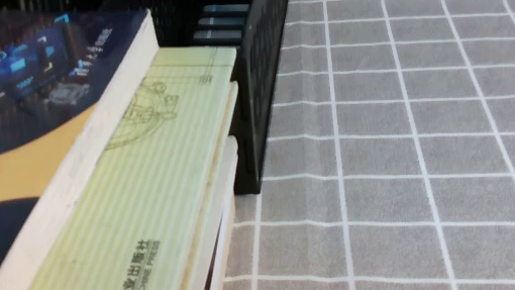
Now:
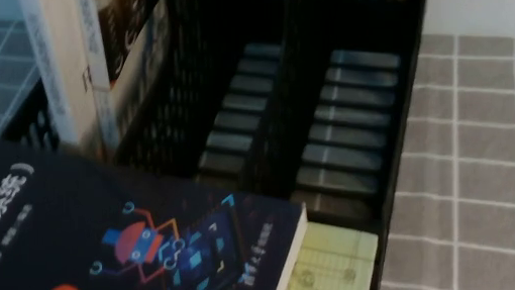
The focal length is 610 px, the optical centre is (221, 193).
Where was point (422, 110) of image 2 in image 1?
[296, 41]
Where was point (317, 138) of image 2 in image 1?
hidden
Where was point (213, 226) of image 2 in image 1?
[43, 39]
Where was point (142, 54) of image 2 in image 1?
out of view
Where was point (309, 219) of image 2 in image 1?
[162, 48]
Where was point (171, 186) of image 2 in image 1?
out of view
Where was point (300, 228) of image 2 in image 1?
[146, 38]
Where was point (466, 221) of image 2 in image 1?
[346, 117]
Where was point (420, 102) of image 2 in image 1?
[293, 35]
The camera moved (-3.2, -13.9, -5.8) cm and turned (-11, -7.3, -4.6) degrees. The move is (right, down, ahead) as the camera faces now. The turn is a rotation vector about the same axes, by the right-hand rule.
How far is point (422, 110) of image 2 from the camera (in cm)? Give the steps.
Match in image 1: (296, 41)
Lens distortion: small
Corrected for the turn = (296, 41) rotated by (11, 7.3, 4.6) degrees = (403, -87)
Parallax in y = -87 - 110 = -197 px
Pixels from centre = -87 - 193 = -280 px
Depth = (focal length * move down - pixels from centre * move ahead) / parallax = (610 * (-13.9) - (-280) * (-5.8)) / (-197) = (-8479 - 1624) / (-197) = -10103 / (-197) = 51.3 cm
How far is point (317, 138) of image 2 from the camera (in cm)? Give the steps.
Match in image 1: hidden, so can't triangulate
Estimated depth ~ 50.4 cm
